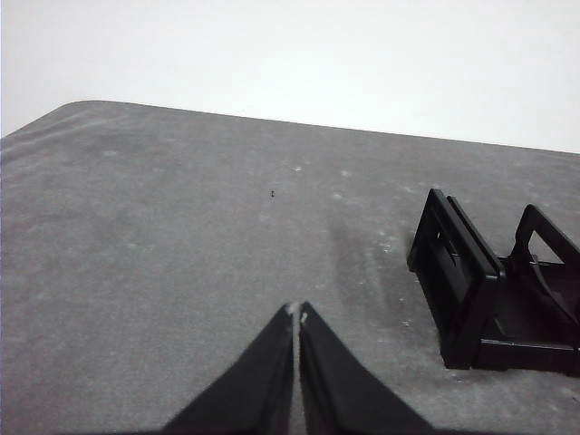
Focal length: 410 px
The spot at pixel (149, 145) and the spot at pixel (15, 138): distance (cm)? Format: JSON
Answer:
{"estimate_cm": 16.7}
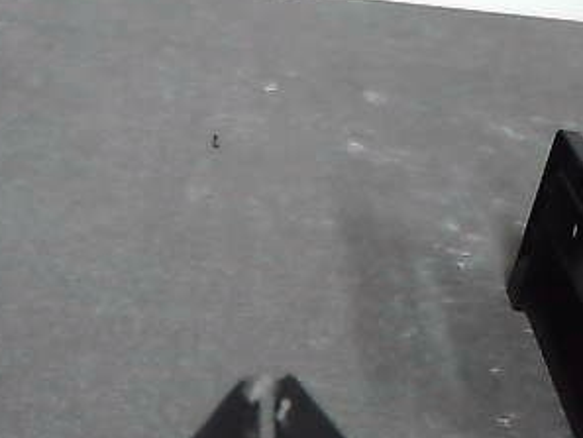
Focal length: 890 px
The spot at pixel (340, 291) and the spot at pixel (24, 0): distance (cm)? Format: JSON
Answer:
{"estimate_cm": 37.7}
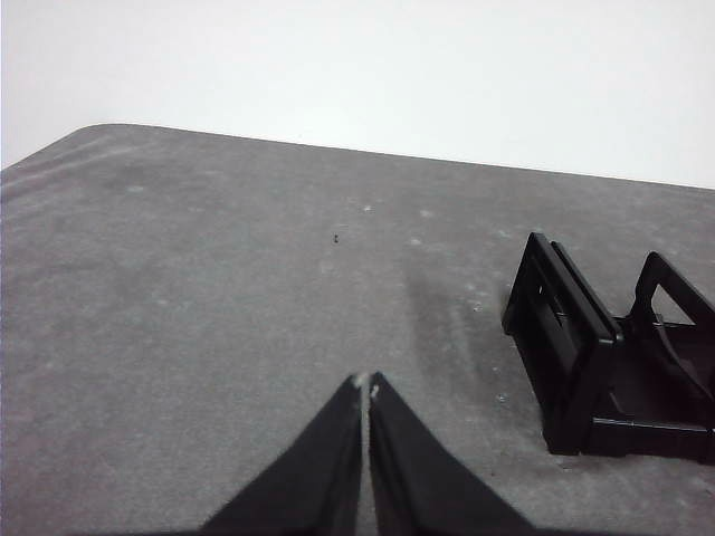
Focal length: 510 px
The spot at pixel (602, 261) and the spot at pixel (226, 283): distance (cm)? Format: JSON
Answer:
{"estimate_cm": 35.2}
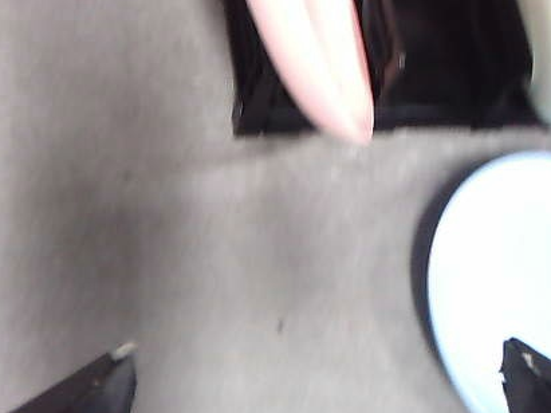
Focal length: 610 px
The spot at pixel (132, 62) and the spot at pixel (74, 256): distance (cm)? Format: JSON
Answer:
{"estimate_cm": 12.6}
